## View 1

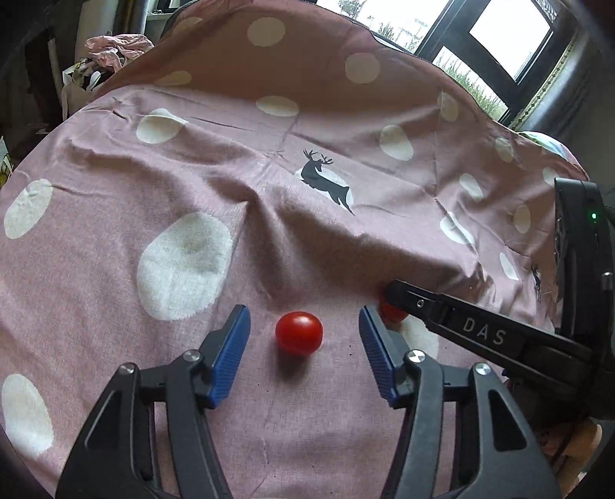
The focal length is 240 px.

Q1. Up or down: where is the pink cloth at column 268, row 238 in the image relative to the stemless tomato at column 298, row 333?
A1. up

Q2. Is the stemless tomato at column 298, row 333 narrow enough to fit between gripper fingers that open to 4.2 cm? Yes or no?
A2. Yes.

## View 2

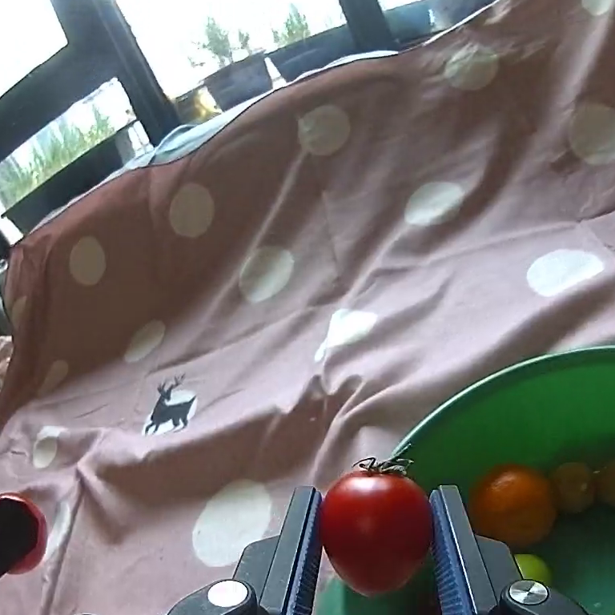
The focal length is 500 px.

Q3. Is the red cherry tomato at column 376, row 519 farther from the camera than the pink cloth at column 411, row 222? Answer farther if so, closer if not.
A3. closer

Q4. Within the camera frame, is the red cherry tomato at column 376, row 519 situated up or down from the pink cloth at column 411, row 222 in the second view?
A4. down

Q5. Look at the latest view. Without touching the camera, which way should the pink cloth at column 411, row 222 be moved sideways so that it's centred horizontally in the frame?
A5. left

